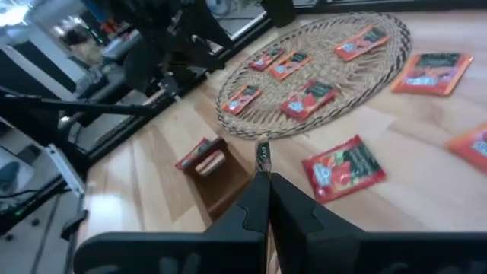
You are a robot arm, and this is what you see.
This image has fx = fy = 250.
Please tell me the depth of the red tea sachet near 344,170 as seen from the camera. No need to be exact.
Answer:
28 cm
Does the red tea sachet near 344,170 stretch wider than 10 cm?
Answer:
no
